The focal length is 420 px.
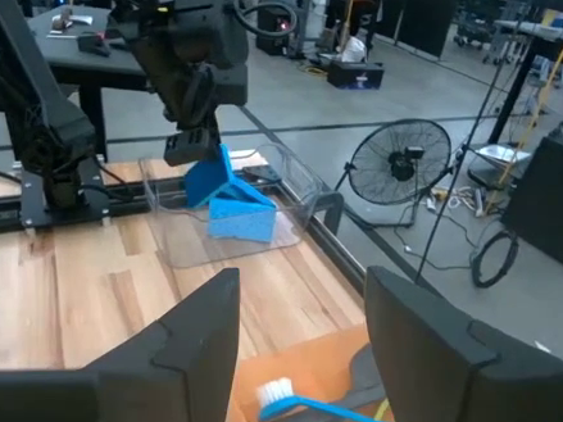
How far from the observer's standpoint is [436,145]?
2.100 meters

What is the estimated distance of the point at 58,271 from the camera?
0.552m

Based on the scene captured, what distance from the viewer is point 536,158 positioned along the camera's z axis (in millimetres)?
2179

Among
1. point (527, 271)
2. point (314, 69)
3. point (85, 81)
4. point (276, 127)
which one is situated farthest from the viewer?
point (314, 69)

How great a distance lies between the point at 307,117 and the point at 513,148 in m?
1.558

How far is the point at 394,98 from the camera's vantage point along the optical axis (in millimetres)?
4234

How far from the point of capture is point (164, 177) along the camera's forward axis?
2.487ft

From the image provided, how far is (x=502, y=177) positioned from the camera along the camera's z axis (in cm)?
252.7

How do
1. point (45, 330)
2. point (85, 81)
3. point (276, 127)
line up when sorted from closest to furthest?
1. point (45, 330)
2. point (85, 81)
3. point (276, 127)

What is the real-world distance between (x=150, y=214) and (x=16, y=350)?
293mm

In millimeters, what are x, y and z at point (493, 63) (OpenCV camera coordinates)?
(2967, -2071, 5907)

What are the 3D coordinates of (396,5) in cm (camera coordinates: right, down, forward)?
(150.6, -268.4, 547.0)

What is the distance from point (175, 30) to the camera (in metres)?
0.414

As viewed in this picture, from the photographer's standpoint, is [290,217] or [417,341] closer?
[417,341]

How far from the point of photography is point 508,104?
9.932 feet

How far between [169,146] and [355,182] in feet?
5.909

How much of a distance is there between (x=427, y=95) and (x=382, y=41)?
84.45 inches

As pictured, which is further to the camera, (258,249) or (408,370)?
(258,249)

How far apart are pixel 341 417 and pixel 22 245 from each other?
48.8 cm

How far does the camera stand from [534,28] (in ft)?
8.033

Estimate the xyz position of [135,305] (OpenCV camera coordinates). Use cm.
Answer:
(-18.6, 12.1, 52.2)

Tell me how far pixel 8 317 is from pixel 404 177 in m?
1.975

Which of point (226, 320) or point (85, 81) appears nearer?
point (226, 320)
